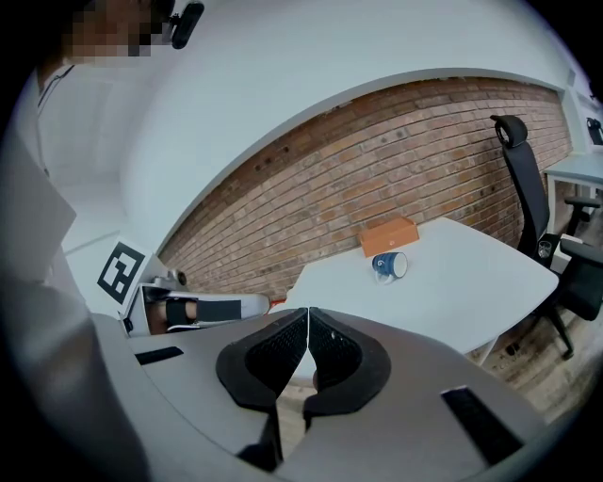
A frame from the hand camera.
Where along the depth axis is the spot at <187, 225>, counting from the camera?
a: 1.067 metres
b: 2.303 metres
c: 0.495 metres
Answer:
a
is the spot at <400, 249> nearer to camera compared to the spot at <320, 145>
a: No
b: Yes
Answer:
b
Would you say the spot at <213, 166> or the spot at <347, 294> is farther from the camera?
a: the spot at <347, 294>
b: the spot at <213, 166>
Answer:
b
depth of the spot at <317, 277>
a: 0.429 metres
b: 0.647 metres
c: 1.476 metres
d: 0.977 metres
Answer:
b
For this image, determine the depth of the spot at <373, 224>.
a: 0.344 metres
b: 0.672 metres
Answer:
b
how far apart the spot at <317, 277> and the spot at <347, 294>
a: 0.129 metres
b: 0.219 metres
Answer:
b
